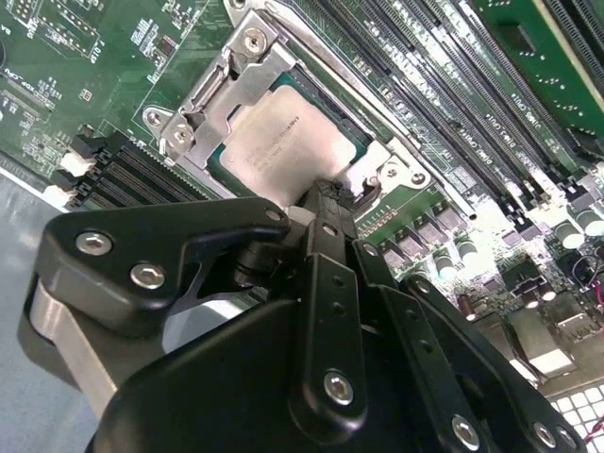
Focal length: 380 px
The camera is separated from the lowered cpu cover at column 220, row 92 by 13.5 centimetres.
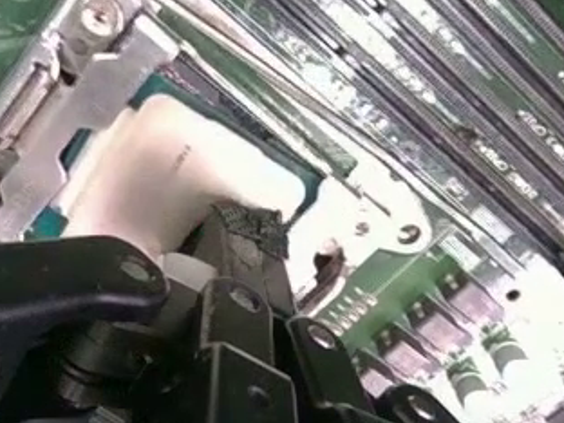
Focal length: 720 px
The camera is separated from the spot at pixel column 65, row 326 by 9.9 centimetres.
